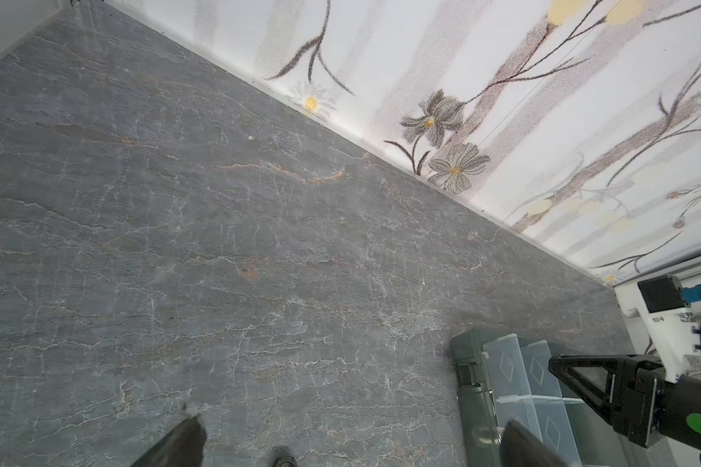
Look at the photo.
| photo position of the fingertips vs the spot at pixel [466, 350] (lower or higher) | lower |
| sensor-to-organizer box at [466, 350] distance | 369 millimeters |
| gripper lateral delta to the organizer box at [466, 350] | right: 146 millimeters |
